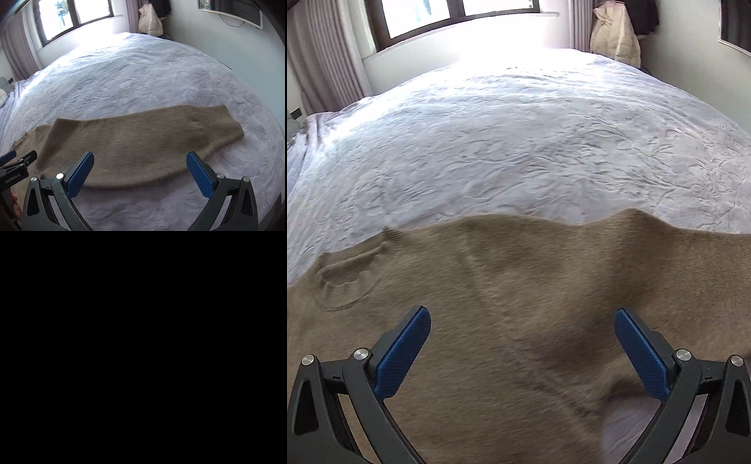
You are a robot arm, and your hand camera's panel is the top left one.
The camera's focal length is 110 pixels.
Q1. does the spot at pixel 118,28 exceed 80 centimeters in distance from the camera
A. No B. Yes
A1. B

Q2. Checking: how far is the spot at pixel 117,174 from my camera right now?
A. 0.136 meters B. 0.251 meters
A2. A

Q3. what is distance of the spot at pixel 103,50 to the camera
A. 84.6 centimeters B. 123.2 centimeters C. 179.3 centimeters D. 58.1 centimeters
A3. D

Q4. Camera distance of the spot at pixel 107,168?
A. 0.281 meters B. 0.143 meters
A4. B

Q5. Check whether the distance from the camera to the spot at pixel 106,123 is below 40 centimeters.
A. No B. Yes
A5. B

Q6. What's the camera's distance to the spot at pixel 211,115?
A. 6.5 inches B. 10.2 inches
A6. A

